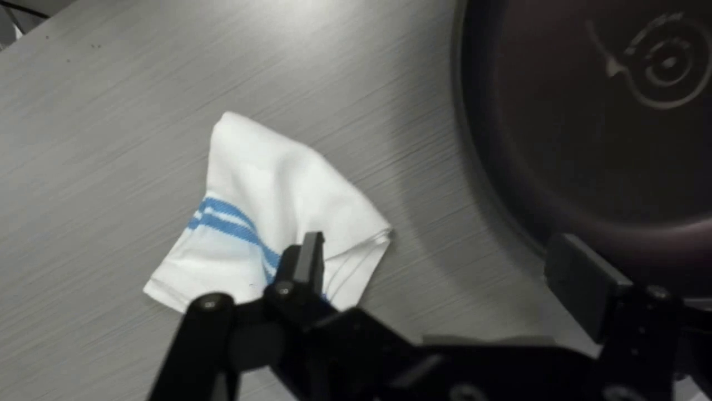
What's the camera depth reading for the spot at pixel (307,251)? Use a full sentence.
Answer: Relative to the camera, the spot at pixel (307,251) sits at a depth of 0.138 m.
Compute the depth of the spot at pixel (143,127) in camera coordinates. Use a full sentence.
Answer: Along the camera's viewing axis, the spot at pixel (143,127) is 0.312 m out.
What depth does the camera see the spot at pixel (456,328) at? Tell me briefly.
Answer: The spot at pixel (456,328) sits 0.323 m from the camera.
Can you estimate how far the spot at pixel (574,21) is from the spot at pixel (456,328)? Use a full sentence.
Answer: The Euclidean distance from the spot at pixel (456,328) to the spot at pixel (574,21) measures 0.234 m.
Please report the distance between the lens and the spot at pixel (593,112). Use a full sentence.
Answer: The spot at pixel (593,112) appears at a camera distance of 0.278 m.
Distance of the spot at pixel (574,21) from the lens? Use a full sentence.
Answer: From where the picture was taken, the spot at pixel (574,21) is about 0.267 m away.
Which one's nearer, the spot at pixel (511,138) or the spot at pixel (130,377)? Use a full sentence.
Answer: Checking the spot at pixel (511,138) against the spot at pixel (130,377), the one with less depth is the spot at pixel (511,138).
